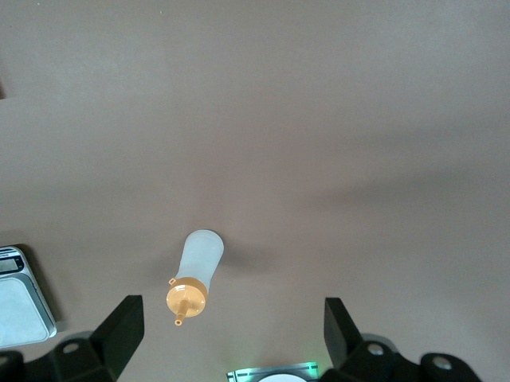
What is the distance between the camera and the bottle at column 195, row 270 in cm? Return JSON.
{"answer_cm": 44.6}
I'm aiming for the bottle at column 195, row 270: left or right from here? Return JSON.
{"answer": "left"}
